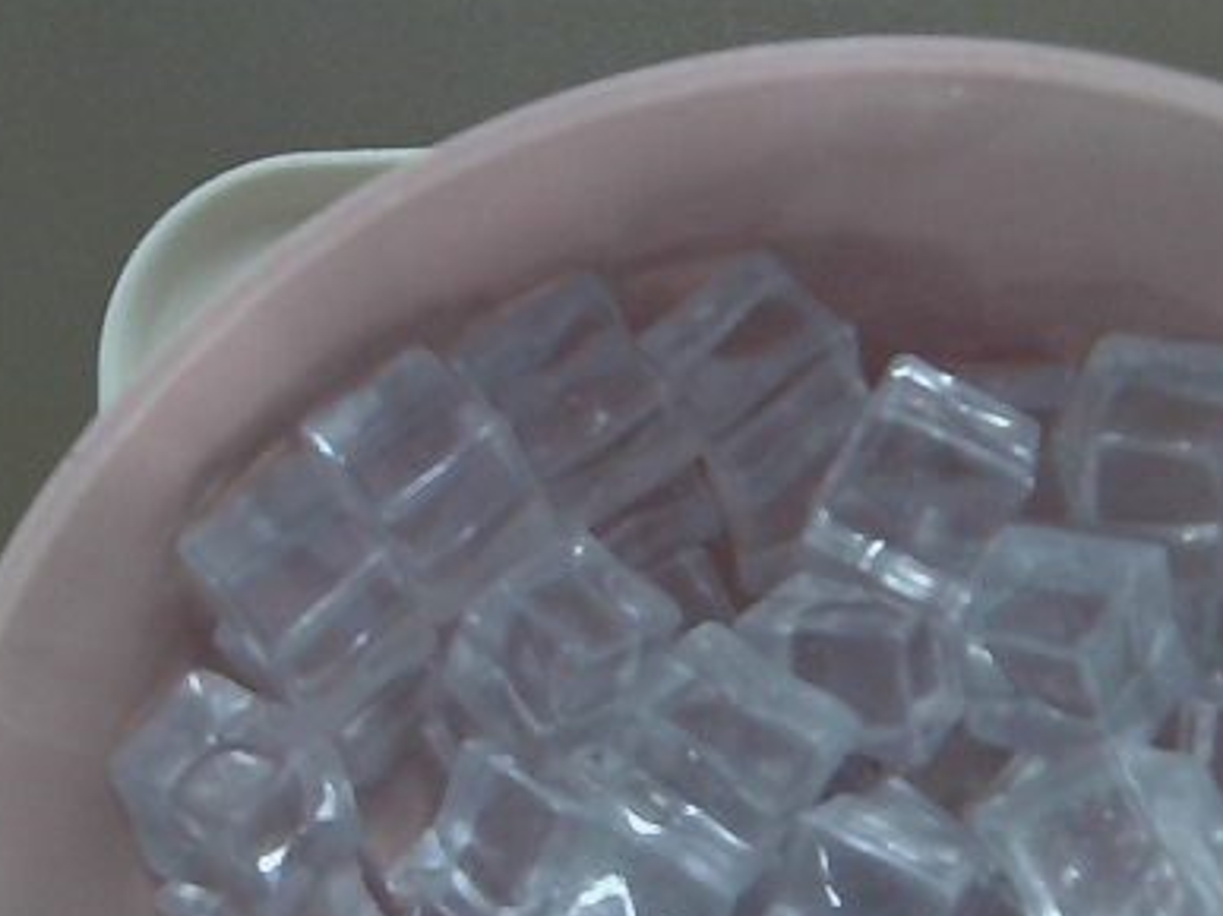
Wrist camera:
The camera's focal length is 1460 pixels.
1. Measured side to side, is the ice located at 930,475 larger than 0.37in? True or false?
True
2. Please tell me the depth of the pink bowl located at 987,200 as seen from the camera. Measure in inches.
6.6in
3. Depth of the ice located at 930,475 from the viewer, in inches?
7.1in
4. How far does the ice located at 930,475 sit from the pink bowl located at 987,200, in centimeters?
3.4cm
